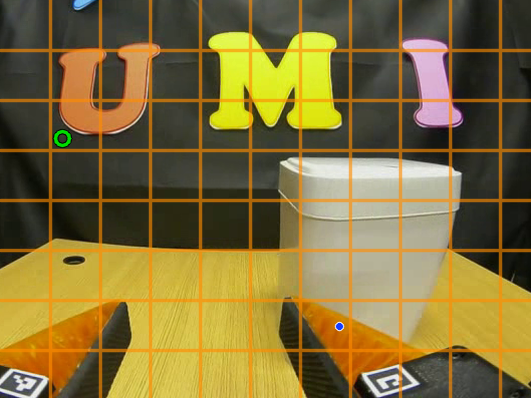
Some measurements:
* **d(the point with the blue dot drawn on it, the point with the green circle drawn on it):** 0.811 meters
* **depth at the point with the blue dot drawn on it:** 0.127 meters
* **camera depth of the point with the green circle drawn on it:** 0.683 meters
